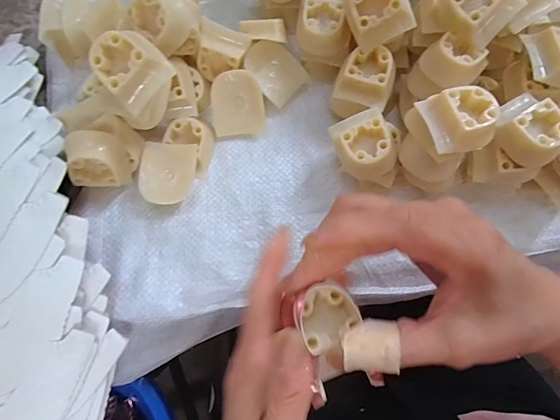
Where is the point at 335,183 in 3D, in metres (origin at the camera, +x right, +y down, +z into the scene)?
(0.042, -0.020, 0.290)

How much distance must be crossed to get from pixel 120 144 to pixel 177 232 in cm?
7.2

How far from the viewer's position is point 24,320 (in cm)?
22.7

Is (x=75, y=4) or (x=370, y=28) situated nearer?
(x=370, y=28)

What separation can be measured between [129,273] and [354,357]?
0.567ft

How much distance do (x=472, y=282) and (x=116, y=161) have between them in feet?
0.731

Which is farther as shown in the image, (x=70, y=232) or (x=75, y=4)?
(x=75, y=4)

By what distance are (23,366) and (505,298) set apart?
0.263 metres

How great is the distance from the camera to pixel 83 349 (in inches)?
9.21

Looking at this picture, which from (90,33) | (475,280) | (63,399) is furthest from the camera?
(90,33)

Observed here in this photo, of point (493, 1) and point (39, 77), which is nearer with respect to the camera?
point (493, 1)

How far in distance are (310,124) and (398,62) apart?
0.086 m

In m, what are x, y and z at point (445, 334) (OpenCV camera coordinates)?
(0.070, 0.053, 0.161)

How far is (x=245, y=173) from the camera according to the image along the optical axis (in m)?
0.289

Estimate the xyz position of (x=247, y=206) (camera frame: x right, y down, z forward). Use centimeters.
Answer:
(-2.5, -0.2, 28.1)

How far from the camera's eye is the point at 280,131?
30.1 centimetres

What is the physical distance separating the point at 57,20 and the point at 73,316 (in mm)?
216

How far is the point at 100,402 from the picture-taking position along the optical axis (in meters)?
0.243

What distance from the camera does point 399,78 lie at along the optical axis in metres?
0.298

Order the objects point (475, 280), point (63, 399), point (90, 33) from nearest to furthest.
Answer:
point (475, 280)
point (63, 399)
point (90, 33)

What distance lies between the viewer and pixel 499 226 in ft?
0.921

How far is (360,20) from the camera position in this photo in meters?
0.248

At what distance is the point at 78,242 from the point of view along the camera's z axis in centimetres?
24.7
